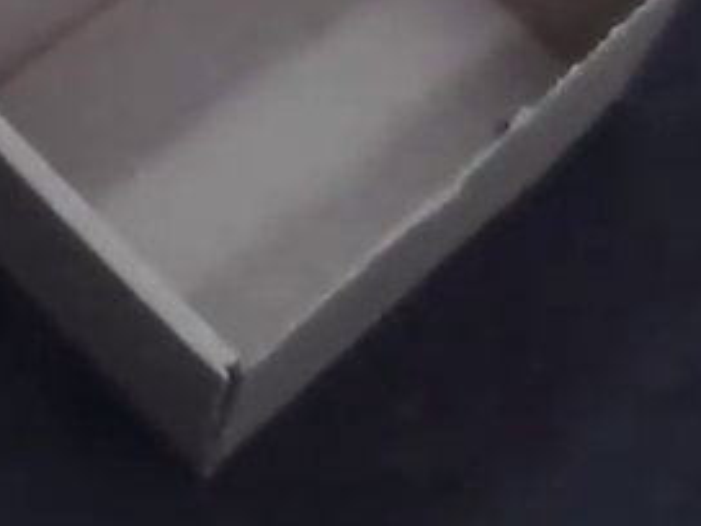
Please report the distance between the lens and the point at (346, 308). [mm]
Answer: Estimated at 321 mm.
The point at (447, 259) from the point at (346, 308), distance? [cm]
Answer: Approximately 7.9 cm.
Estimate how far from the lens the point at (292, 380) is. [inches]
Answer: Estimated at 13.6 in.
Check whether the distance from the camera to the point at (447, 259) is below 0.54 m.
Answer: yes
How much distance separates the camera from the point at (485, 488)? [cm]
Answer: Close to 37.4 cm.
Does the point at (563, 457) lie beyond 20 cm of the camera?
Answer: yes
